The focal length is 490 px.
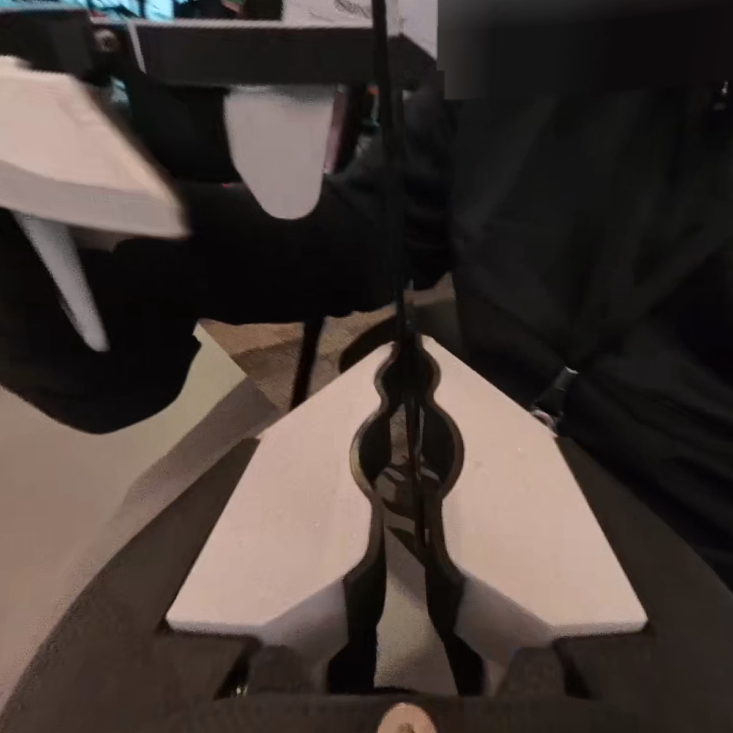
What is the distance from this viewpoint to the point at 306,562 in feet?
0.23

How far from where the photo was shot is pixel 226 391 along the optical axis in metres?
0.42

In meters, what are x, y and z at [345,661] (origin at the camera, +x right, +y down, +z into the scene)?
(-0.010, 0.160, 0.257)

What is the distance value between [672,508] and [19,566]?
1.179 feet

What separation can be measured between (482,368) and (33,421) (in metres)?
0.31

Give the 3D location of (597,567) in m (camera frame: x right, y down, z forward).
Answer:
(0.033, 0.029, 0.066)

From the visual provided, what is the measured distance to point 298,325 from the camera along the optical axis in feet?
6.05

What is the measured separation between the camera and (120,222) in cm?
7.3

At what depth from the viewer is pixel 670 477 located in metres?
0.26

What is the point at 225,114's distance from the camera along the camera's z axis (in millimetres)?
171

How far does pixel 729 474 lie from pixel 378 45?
0.27 meters

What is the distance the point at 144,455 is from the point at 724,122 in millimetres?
401

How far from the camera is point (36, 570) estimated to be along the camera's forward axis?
0.27 m

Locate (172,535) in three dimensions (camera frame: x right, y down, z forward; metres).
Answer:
(-0.029, 0.026, 0.077)

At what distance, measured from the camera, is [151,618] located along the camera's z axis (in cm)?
6.5

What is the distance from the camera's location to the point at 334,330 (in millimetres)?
1883
